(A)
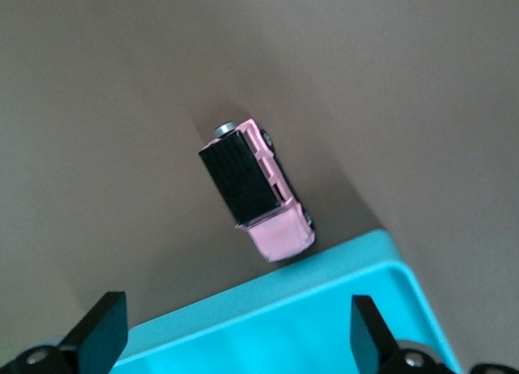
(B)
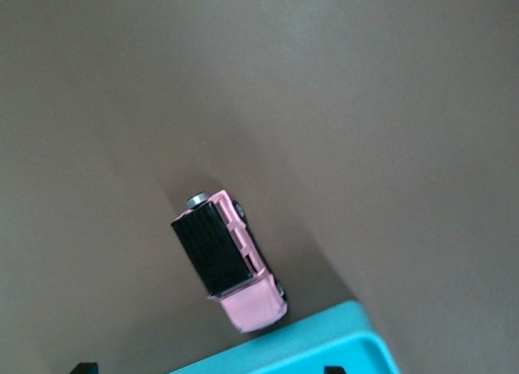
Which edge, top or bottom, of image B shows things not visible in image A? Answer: top
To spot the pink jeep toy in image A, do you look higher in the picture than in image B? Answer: yes
